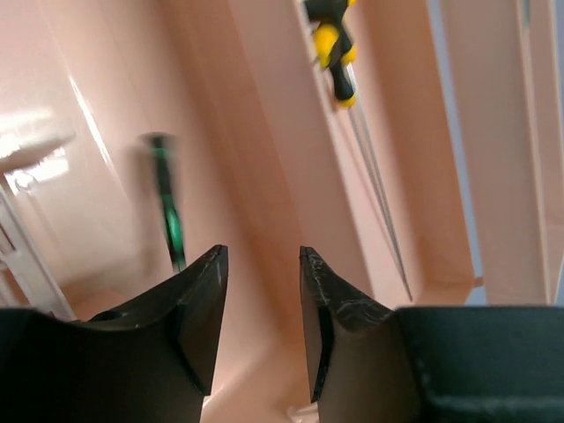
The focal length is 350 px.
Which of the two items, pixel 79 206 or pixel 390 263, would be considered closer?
pixel 79 206

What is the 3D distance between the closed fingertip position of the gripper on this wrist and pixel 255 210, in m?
0.176

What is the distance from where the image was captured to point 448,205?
0.298 metres

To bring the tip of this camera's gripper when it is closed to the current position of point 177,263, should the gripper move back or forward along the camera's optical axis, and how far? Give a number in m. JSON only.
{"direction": "forward", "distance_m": 0.097}

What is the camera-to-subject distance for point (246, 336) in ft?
1.138

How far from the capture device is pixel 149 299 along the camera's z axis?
8.7cm

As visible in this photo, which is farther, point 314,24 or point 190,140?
point 190,140

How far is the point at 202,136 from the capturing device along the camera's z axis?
0.995 ft

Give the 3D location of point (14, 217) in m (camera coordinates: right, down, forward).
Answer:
(-0.100, 0.001, 0.131)

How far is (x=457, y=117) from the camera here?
0.257 m

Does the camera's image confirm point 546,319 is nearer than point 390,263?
Yes

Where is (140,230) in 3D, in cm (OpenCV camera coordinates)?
(-10.6, 1.2, 27.1)

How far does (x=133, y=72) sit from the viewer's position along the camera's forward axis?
264 millimetres

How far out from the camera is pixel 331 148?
18.4 cm

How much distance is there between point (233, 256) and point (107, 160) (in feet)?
0.455

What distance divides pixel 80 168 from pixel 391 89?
0.808 ft

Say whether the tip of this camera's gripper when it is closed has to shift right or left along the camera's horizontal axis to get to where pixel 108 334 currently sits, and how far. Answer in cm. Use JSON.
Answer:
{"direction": "left", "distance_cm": 1.7}

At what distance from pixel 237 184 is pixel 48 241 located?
15.6cm

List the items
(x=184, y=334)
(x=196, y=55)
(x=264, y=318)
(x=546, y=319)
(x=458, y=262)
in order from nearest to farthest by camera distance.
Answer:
1. (x=546, y=319)
2. (x=184, y=334)
3. (x=196, y=55)
4. (x=458, y=262)
5. (x=264, y=318)

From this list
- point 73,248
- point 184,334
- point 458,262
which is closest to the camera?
point 184,334

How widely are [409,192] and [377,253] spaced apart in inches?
2.81

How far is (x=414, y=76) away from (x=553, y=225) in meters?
0.249

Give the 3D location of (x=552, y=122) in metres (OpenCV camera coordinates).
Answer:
(0.276, -0.093, 0.342)

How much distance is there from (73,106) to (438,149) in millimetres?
276

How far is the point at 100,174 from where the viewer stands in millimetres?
250

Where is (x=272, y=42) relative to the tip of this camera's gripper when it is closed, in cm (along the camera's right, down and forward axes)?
(0.4, -10.7, 3.0)

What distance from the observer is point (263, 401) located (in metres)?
0.304
